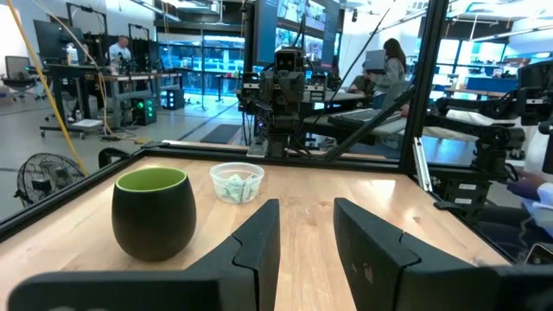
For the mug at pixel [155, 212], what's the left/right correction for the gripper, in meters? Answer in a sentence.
The TCP must translate sideways to align with the mug at pixel [155, 212], by 0.155 m to the left.

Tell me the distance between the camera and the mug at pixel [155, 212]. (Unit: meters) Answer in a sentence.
The distance from the camera to the mug at pixel [155, 212] is 0.325 m.

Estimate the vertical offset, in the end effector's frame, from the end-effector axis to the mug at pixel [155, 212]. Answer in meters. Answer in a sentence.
The gripper's vertical error to the mug at pixel [155, 212], expressed in its own frame, is 0.115 m down.

